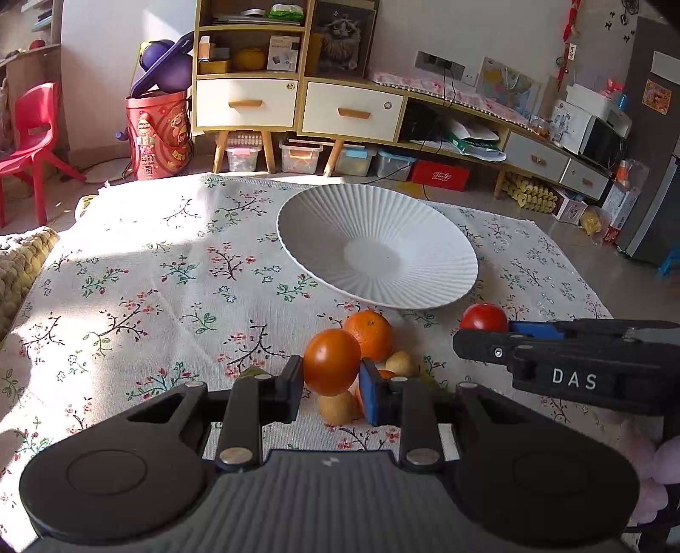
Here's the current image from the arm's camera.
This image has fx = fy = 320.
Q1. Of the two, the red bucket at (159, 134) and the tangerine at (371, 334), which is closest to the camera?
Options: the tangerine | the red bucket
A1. the tangerine

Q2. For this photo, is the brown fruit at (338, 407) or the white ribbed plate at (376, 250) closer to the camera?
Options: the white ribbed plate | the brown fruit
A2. the brown fruit

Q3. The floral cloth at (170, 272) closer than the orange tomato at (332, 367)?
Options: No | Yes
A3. No

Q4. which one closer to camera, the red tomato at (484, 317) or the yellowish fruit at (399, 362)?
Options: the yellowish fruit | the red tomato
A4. the red tomato

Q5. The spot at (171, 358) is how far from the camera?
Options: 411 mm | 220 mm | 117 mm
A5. 220 mm

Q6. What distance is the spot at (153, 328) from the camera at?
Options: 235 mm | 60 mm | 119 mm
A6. 235 mm

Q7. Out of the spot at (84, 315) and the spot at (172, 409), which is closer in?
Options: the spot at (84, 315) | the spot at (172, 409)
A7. the spot at (172, 409)

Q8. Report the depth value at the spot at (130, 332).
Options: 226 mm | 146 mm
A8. 226 mm

